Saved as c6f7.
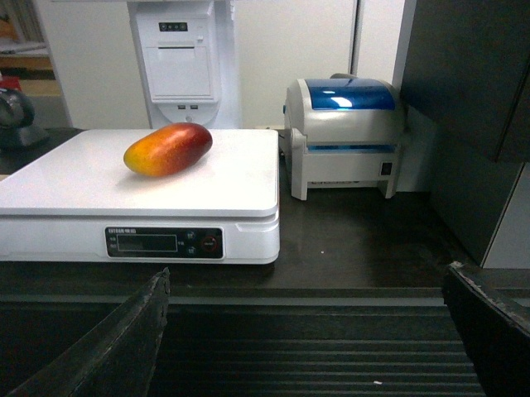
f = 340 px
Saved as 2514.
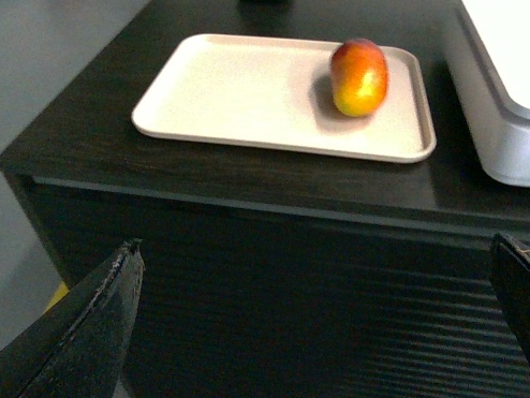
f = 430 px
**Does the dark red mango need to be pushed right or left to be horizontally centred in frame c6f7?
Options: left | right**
right

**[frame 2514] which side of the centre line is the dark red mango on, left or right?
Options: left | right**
right

